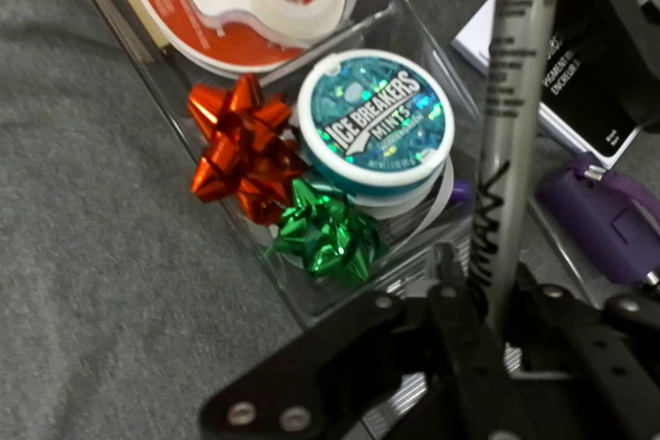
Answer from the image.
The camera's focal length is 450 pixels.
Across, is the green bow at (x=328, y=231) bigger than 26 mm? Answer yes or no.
yes
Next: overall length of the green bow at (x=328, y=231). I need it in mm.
56 mm
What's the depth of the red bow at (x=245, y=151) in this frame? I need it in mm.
198 mm
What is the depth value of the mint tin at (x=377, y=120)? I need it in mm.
222 mm
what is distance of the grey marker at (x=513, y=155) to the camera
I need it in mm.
120 mm
